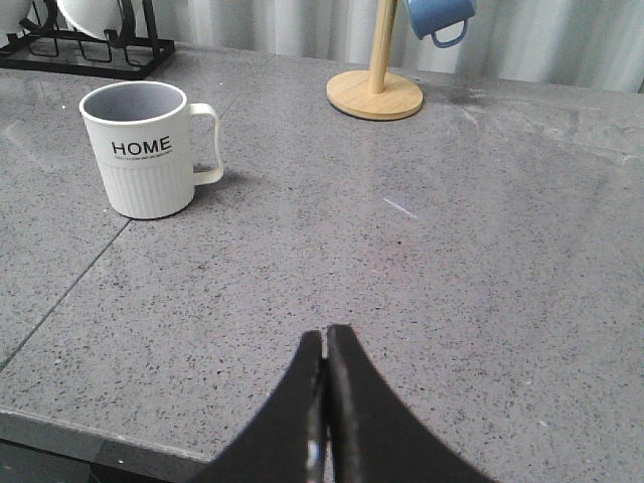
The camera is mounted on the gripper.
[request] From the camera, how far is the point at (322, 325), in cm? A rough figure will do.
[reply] 35
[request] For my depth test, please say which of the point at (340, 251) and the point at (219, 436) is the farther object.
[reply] point at (340, 251)
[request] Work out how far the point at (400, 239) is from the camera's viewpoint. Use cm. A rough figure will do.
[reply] 43
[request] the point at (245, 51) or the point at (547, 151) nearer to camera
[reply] point at (547, 151)
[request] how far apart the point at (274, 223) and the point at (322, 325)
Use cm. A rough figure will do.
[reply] 12
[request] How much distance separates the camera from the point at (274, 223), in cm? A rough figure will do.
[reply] 44
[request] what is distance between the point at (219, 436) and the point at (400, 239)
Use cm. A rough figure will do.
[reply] 22
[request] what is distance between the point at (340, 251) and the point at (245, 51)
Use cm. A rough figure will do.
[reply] 49
